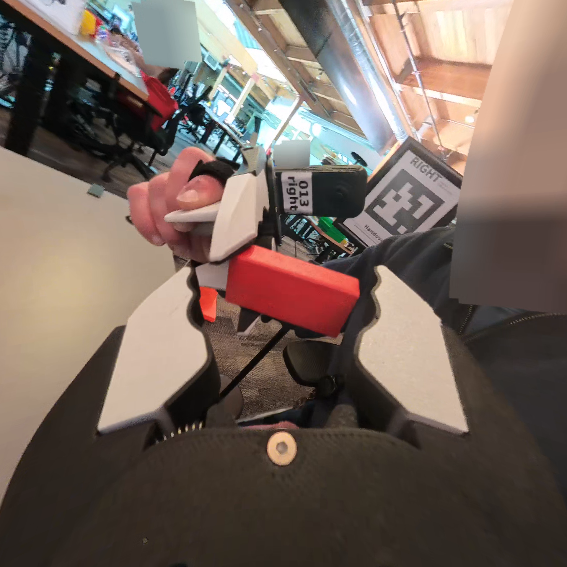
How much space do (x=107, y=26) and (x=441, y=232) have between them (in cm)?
230.7

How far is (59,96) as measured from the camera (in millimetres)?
1773

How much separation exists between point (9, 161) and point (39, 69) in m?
1.18

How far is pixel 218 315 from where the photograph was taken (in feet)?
5.07

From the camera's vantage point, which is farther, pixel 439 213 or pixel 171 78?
pixel 171 78

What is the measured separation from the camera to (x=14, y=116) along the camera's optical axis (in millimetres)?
1081

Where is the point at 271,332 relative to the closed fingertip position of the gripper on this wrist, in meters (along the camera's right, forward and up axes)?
(-0.090, 1.639, -0.376)

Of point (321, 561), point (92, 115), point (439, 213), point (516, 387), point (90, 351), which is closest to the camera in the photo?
point (321, 561)

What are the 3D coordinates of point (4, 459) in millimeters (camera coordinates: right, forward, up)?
(-187, 160, -118)

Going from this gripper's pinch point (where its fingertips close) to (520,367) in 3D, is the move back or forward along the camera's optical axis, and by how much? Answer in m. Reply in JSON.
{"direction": "forward", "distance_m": 0.074}

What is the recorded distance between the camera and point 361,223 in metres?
0.74

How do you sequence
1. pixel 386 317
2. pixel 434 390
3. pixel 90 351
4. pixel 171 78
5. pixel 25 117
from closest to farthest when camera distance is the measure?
pixel 434 390 < pixel 386 317 < pixel 90 351 < pixel 25 117 < pixel 171 78

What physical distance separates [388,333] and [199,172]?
14.2cm

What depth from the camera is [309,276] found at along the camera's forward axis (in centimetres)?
10.6

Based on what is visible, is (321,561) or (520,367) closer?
(321,561)

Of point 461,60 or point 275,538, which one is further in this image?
point 461,60

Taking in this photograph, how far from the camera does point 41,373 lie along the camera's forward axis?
204 millimetres

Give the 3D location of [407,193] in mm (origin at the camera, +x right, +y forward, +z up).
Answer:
(358, 684, 259)

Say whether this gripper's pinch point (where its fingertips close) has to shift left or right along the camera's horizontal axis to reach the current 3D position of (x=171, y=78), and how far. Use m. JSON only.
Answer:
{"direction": "left", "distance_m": 1.049}

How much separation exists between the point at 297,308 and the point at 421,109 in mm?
5628

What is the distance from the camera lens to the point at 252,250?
11.2 cm

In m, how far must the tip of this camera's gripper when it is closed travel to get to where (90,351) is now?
0.23

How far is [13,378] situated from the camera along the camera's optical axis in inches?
7.54

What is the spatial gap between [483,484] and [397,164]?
79.1 centimetres

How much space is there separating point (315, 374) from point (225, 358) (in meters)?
1.06

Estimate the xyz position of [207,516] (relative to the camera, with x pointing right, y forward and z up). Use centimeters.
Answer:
(-1.3, 4.1, -4.0)

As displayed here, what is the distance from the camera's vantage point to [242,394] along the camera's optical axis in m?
1.16
